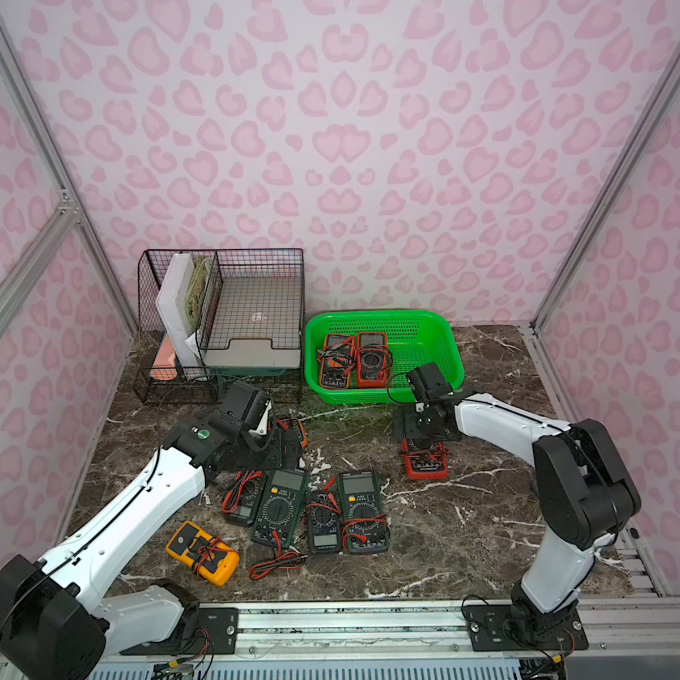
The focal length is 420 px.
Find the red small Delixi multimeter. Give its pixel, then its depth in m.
(374, 358), 1.081 m
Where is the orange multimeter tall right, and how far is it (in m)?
(337, 354), 1.098 m
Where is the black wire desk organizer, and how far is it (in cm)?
(211, 309), 108.1 cm
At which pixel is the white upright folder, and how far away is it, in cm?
(182, 300), 96.5 cm
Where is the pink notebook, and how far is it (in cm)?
(166, 368), 105.7 cm
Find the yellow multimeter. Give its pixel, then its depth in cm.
(212, 559), 78.6 cm
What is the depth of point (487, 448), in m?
0.985
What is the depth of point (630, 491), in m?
0.501
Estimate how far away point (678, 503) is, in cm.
81.6
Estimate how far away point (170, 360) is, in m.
1.061
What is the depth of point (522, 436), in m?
0.559
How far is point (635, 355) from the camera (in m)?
0.921
